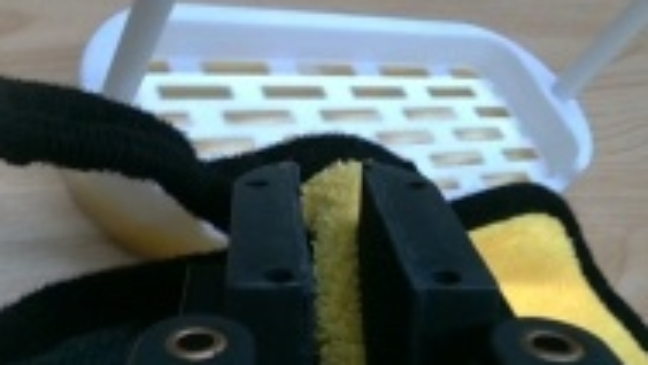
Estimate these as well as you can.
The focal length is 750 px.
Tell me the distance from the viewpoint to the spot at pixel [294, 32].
0.216 m
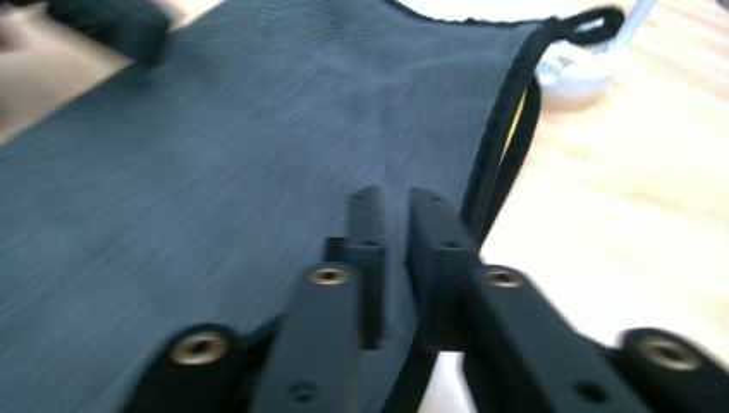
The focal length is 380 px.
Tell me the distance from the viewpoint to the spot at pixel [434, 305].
0.079 m
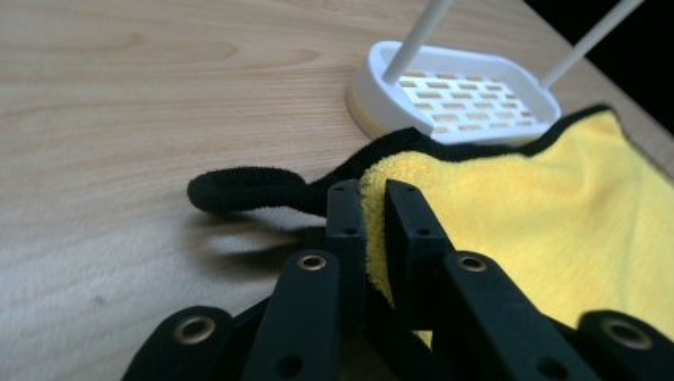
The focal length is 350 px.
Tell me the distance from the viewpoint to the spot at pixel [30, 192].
0.100 m
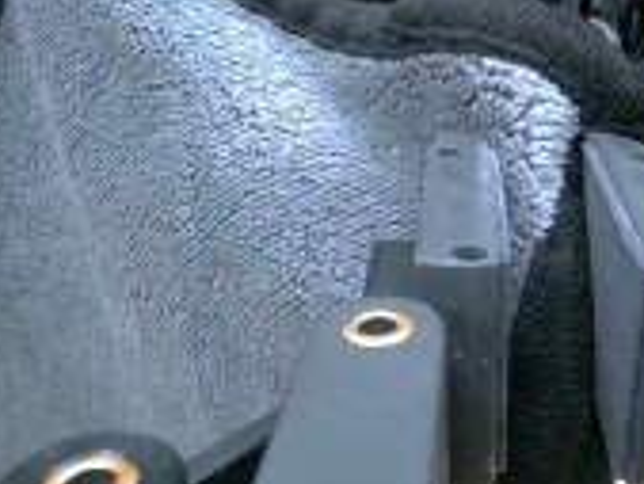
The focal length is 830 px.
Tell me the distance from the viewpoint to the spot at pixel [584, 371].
0.088 m
